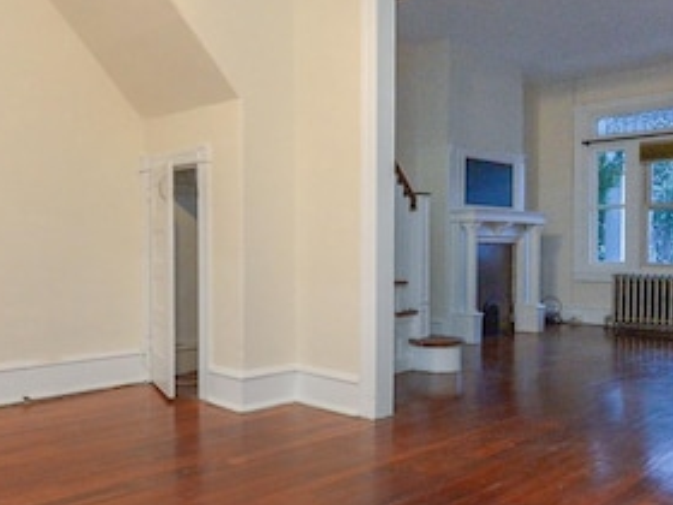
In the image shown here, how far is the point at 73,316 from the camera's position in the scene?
14.9 feet

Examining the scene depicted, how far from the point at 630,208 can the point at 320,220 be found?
20.4 feet

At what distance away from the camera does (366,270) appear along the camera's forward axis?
4.21 meters

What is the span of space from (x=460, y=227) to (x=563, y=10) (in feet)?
7.04

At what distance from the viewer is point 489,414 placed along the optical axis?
4351mm

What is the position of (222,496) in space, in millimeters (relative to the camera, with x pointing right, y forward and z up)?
(-455, 2721, -975)

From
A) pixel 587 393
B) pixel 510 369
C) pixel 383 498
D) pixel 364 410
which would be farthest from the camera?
pixel 510 369

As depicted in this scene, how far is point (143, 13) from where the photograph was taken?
4.18 m

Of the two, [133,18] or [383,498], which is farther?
[133,18]

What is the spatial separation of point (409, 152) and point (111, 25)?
4217 millimetres

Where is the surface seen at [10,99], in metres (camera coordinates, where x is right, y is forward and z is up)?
(-2.03, 4.26, 0.96)

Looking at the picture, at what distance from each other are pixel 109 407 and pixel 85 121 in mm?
1928

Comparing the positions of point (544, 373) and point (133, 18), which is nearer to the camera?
point (133, 18)

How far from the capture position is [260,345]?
4376 mm

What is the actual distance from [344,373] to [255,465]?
1220 mm

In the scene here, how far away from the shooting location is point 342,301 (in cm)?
434

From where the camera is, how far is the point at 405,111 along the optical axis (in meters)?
8.12

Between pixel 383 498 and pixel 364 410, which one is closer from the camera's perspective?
pixel 383 498

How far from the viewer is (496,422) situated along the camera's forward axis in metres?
4.17

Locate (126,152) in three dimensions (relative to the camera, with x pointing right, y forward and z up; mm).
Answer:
(-1489, 4910, 701)

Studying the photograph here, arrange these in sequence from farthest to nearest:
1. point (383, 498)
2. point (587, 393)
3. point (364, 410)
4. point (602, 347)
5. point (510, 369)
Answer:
point (602, 347) → point (510, 369) → point (587, 393) → point (364, 410) → point (383, 498)

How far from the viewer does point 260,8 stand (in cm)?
447

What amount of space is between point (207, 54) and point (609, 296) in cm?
697
